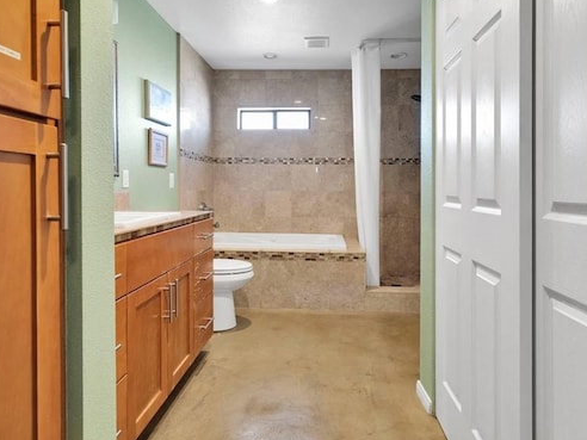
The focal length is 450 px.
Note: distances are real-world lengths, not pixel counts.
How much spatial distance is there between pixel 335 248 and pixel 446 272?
2.13m

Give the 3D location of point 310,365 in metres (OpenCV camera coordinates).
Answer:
(0.10, 0.84, 2.61)

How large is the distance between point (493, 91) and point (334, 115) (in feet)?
11.8

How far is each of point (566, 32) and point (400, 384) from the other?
1863mm

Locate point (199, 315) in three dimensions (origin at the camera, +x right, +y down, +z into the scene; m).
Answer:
(-0.51, 0.52, 2.45)

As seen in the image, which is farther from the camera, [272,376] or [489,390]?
[272,376]

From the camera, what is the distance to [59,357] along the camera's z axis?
1015 millimetres

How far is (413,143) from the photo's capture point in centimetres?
480

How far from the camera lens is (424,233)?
218cm

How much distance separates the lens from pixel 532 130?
1139 millimetres

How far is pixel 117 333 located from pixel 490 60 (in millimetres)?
1443

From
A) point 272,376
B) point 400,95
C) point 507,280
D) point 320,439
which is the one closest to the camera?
point 507,280

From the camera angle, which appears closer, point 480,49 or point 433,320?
point 480,49

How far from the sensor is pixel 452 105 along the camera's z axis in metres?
1.73

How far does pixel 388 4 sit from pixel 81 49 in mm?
2647

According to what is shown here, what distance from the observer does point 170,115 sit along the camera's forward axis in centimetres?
358

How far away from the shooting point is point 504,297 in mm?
1265

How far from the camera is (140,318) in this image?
167 cm

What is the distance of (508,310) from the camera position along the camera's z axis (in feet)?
4.02

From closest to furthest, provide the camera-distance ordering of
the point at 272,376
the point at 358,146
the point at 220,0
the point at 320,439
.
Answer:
1. the point at 320,439
2. the point at 272,376
3. the point at 220,0
4. the point at 358,146

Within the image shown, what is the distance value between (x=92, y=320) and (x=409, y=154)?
4201mm

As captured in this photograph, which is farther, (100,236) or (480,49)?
(480,49)

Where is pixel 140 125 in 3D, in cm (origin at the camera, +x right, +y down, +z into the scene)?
(-103, -63, 305)
